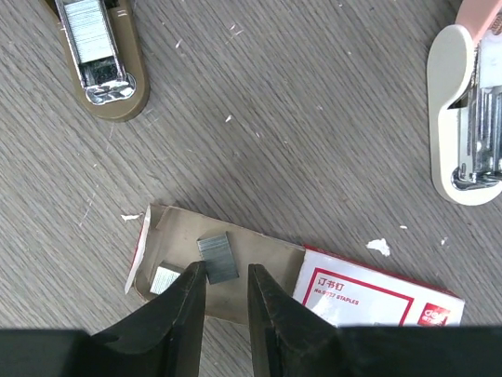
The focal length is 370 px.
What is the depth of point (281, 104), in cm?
14.6
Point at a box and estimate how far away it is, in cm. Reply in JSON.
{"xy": [346, 292], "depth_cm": 14.6}
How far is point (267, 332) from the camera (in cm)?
8.2
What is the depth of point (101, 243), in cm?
15.6
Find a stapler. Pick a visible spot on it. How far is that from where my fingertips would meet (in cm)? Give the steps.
Where the fingertips would meet: pixel (225, 271), depth ≈ 14.9 cm
Stapler: pixel (99, 37), depth ≈ 12.7 cm
Ahead = object depth − fingertip depth = 12.7 − 14.9 = -2.2 cm
Right of the fingertips ≈ -4.4 cm
Down from the fingertips ≈ -8.4 cm
Total distance = √(ahead² + right² + down²) = √((-2.2)² + (-4.4)² + (-8.4)²) = 9.7 cm
